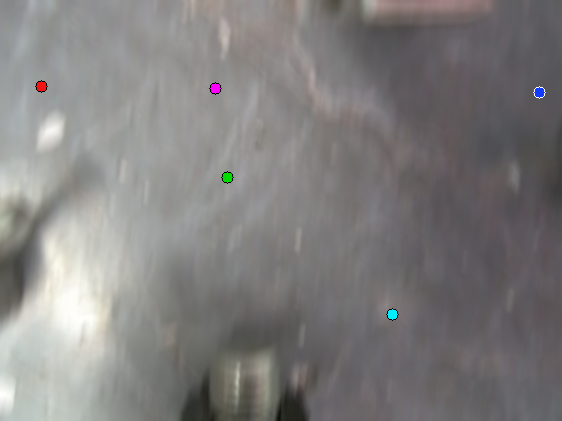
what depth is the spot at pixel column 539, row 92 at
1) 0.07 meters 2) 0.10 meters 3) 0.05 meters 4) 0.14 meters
2
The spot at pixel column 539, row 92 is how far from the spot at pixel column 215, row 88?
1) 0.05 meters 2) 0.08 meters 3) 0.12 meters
2
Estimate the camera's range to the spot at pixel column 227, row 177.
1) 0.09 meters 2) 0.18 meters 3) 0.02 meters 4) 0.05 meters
1
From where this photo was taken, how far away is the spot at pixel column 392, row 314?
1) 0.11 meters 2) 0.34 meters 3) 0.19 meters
1
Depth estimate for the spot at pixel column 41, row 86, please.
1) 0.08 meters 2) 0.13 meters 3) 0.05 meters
1
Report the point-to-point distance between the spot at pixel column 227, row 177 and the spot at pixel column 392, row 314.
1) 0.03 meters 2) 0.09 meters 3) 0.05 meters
3
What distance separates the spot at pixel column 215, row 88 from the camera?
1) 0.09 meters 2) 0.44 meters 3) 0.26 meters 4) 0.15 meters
1
